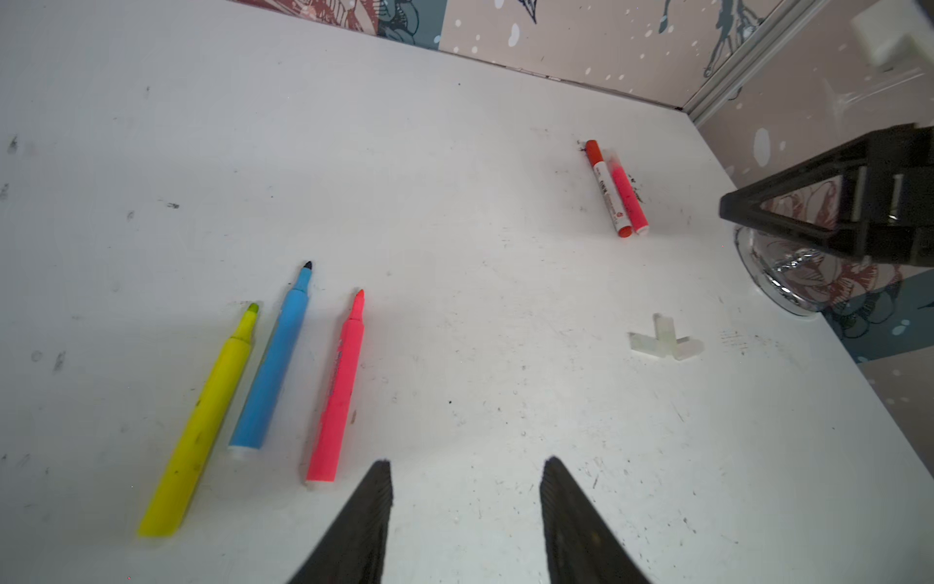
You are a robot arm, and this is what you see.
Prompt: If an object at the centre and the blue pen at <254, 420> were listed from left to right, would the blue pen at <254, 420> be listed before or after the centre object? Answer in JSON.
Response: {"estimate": "before"}

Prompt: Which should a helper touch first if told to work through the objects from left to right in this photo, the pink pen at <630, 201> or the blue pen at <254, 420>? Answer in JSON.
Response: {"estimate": "the blue pen"}

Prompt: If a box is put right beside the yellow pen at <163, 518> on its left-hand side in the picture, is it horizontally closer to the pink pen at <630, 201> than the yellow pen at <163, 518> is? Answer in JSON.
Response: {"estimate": "no"}

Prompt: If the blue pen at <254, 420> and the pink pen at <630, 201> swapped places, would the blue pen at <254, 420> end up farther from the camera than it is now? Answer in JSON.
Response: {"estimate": "yes"}

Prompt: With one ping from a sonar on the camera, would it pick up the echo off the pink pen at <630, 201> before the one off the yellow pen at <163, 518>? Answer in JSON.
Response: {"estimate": "no"}

